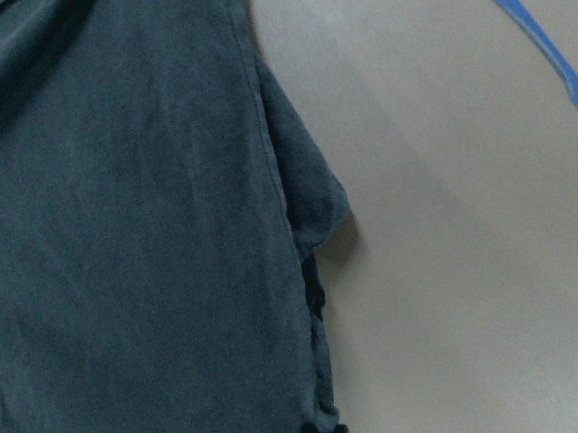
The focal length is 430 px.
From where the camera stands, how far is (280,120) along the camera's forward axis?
0.716 feet

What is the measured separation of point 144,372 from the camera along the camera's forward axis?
23.5 cm

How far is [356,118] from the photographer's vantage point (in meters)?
0.217

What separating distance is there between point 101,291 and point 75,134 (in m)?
0.093

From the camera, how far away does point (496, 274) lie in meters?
0.209

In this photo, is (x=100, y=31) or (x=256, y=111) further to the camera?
(x=100, y=31)

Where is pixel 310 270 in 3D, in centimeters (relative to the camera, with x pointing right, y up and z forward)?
(1.1, -2.7, 21.6)

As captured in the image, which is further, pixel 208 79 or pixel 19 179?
pixel 19 179

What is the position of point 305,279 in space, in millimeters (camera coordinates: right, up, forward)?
(8, -32, 216)

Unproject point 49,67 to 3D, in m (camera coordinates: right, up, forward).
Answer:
(-0.142, 0.088, 0.254)

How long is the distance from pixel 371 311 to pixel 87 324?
158 millimetres

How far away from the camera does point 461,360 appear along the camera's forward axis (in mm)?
213

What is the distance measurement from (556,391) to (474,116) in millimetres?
138

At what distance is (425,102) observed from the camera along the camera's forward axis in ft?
0.693

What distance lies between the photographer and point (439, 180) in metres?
0.211

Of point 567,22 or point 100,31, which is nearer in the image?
point 567,22

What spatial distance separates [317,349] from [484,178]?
116 millimetres

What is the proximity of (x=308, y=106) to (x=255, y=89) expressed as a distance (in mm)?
28

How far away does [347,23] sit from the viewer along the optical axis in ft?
0.709

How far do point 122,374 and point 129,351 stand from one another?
0.046ft

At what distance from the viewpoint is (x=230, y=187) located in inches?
8.66
